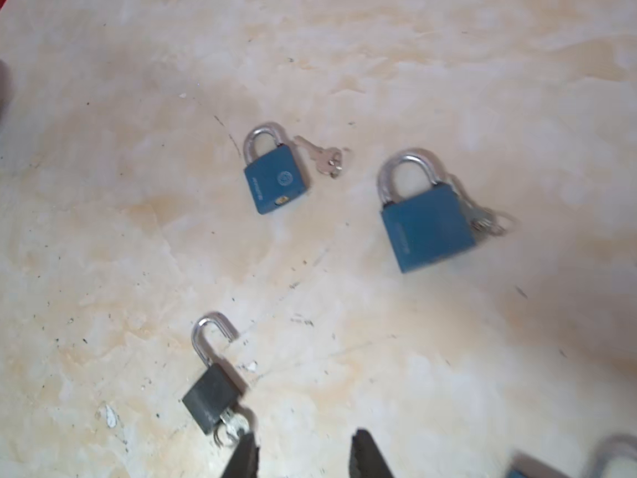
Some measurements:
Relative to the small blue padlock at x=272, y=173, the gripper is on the right.
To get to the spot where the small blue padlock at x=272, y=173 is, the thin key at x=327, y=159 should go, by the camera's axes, 3.9 centimeters left, 1.0 centimeters down and 0.4 centimeters back.
